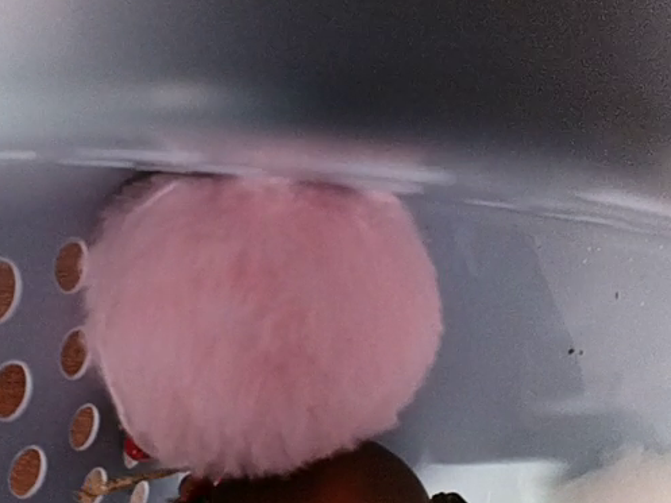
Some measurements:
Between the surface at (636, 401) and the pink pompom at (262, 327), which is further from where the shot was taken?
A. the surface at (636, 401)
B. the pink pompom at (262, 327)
A. the surface at (636, 401)
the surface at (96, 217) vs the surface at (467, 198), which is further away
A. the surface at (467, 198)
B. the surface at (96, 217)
A. the surface at (467, 198)
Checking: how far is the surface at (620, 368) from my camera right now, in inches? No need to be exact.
4 inches.
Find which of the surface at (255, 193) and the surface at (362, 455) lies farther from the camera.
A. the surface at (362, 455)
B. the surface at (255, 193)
A. the surface at (362, 455)
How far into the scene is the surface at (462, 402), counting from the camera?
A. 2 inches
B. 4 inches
B. 4 inches
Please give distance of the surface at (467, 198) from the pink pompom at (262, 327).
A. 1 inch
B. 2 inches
B. 2 inches
